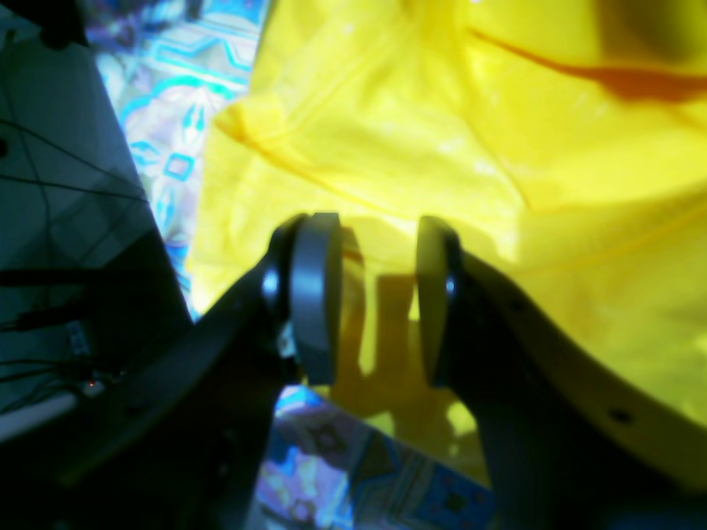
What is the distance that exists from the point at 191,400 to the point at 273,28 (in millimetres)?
157

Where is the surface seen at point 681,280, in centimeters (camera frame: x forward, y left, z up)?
(12.4, -10.5, -0.5)

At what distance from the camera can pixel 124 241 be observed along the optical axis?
1098 mm

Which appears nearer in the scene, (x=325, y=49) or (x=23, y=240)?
(x=325, y=49)

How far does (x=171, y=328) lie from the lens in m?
1.02

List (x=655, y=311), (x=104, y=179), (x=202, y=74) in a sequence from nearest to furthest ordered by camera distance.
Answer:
(x=655, y=311)
(x=202, y=74)
(x=104, y=179)

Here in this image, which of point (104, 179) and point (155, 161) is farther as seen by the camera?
point (104, 179)

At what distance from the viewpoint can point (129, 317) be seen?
1.06 m

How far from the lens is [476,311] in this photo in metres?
0.09

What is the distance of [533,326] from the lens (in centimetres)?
7.5

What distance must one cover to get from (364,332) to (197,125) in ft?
0.41

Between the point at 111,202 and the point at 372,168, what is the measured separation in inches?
46.02

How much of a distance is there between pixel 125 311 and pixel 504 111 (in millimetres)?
1132

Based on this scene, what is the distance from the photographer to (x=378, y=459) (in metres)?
0.17

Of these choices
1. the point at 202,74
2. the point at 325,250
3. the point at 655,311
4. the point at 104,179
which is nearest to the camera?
the point at 325,250

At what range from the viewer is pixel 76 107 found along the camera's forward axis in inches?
45.11

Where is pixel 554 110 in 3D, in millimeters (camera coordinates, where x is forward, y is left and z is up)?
(141, -72, 55)

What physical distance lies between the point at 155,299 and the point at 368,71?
3.397 ft

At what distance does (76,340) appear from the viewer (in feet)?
3.65

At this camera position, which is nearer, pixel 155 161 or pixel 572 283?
pixel 572 283

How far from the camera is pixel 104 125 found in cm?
112.0

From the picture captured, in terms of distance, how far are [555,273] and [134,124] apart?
0.20 metres

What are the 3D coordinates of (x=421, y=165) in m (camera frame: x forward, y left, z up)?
(0.150, -0.026, 0.037)
